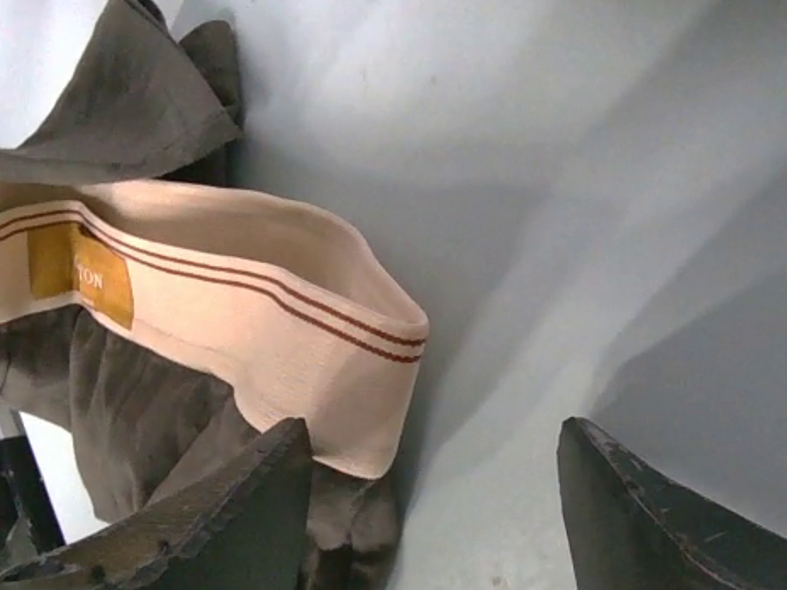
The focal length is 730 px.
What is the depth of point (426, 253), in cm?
17.6
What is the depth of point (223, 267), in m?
0.170
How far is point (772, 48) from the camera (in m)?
0.120
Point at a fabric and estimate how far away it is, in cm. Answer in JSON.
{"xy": [168, 312], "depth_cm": 18.9}
